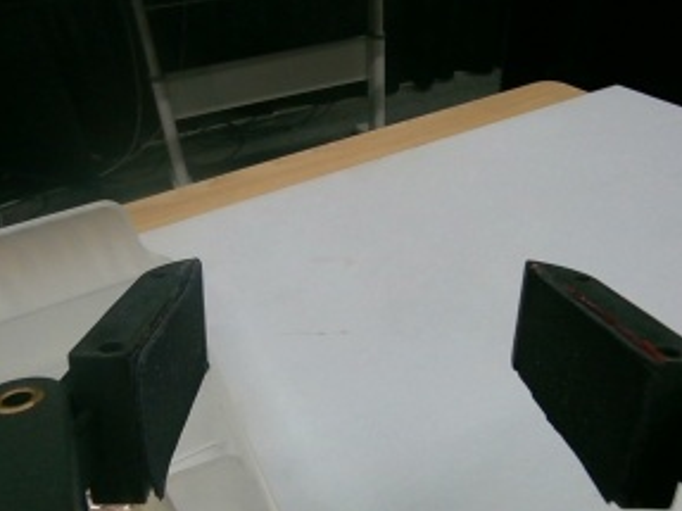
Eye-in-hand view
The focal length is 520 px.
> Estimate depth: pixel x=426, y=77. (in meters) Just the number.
2.236
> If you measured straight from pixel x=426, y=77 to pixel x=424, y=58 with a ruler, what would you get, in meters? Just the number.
0.083
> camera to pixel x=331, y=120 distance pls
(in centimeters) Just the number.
206.7
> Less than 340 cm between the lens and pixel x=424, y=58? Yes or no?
yes
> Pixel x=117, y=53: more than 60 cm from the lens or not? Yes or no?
yes
